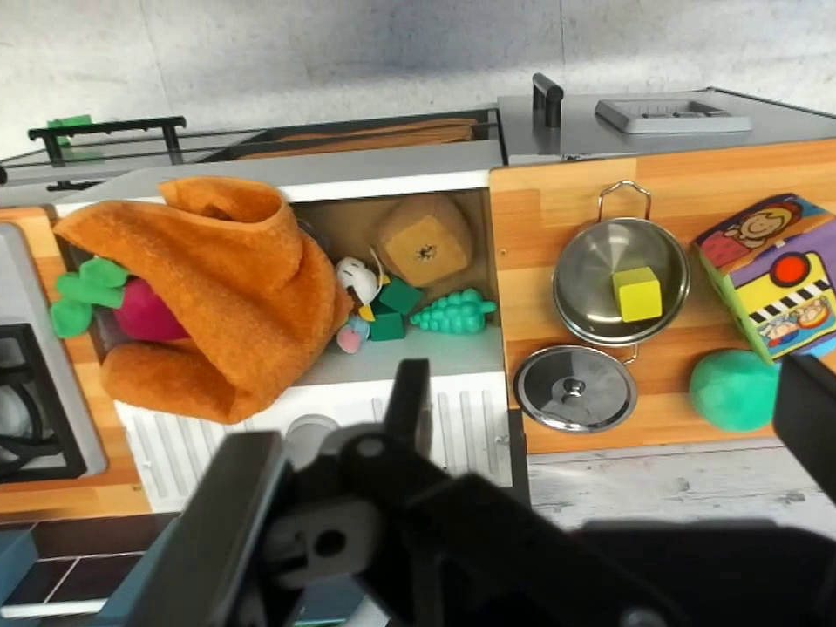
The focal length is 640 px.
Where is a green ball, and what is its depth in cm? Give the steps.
Location: (735, 389)
Endpoints: (727, 432), (739, 350)
Size in the image = √((739 − 727)² + (432 − 350)²) = 83 px
True size ≈ 6.3 cm
Distance = focal length × true size / size in the image = 640 × 6.3 / 83 = 48.6 cm
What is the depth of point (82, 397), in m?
0.533
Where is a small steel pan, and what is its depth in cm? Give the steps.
Location: (590, 262)
Endpoints: (552, 282), (689, 282)
Size in the image = 689 − 552 = 137 px
True size ≈ 10.2 cm
Distance = focal length × true size / size in the image = 640 × 10.2 / 137 = 47.6 cm
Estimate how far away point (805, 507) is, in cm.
47.2
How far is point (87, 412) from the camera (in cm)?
53.7
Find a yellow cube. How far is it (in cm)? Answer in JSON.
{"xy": [638, 294], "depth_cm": 46.8}
